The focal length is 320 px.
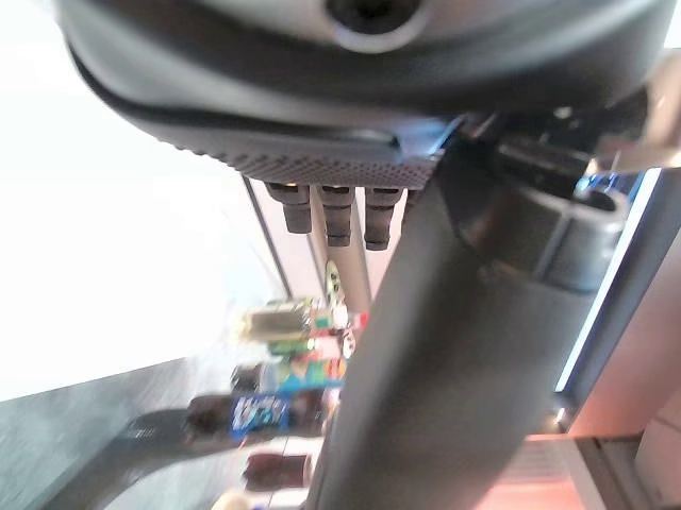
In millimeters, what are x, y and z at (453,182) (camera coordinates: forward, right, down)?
(62, 19, -17)

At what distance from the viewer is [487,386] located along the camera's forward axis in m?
0.064

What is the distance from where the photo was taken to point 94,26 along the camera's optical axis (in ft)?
0.140

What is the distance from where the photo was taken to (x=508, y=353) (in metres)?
0.061

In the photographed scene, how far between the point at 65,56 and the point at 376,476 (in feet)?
1.264

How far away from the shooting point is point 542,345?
60mm

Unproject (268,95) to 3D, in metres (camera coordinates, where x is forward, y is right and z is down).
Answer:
(0.056, -0.015, -0.030)

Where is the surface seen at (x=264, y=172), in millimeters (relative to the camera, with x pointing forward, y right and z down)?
(83, -24, -25)

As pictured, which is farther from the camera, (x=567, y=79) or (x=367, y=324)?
(x=367, y=324)

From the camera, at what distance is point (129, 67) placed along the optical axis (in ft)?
0.165

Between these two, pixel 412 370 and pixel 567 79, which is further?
pixel 412 370

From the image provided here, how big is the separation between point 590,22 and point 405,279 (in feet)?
0.161

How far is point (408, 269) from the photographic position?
0.230ft

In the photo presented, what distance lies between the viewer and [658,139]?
89 mm

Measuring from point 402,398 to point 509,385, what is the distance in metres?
0.023

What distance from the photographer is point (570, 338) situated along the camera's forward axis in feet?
0.204

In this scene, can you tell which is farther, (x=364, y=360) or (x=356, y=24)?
(x=364, y=360)

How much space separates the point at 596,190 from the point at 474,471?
0.211ft

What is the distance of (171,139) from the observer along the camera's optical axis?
6.8 centimetres

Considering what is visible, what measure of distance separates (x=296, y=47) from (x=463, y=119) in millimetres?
30
